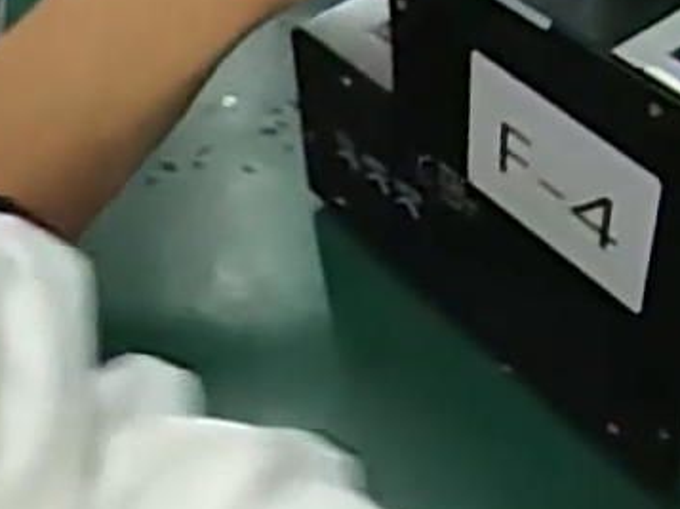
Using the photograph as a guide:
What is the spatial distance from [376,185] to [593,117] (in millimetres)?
129

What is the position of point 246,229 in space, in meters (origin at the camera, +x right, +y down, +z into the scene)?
(-0.035, -0.009, 0.508)

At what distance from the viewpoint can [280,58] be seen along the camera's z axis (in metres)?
0.55

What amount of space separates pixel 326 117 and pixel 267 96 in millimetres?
93

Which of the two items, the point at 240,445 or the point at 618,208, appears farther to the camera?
the point at 618,208

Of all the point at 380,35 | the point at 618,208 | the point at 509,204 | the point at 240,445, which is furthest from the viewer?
the point at 380,35

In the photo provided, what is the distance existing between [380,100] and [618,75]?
12.0 centimetres

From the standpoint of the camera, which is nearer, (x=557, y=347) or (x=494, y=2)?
(x=494, y=2)

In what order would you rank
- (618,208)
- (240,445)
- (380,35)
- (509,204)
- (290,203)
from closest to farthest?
(240,445) → (618,208) → (509,204) → (380,35) → (290,203)

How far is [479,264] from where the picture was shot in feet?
1.40

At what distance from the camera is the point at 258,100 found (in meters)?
0.55

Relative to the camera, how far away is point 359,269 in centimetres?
47.7

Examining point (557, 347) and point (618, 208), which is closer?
point (618, 208)

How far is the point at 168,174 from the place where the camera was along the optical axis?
52.4 cm

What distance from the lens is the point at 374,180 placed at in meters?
0.45

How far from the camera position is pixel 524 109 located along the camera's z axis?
362 millimetres

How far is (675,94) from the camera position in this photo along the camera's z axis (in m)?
0.31

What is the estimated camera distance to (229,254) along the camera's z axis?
49.7 centimetres

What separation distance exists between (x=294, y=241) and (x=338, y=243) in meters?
0.02

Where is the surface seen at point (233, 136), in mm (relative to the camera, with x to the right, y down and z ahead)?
(-42, -47, 535)

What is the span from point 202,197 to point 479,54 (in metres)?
0.19

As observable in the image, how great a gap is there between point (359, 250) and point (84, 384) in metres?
0.18

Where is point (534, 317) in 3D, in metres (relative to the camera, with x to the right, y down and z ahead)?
(0.061, 0.020, 0.420)
